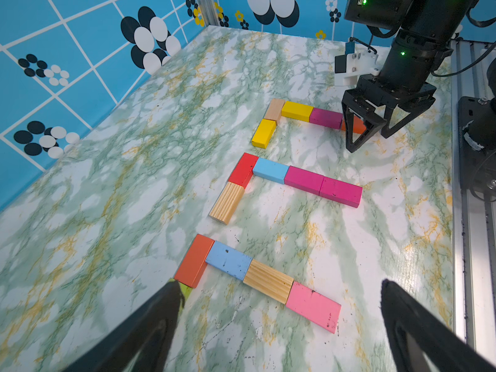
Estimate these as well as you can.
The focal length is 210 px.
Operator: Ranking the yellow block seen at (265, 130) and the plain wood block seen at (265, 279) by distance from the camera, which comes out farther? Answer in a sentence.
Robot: The yellow block lies farther out.
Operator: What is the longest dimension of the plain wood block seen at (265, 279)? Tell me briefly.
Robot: Probably 2.3 inches.
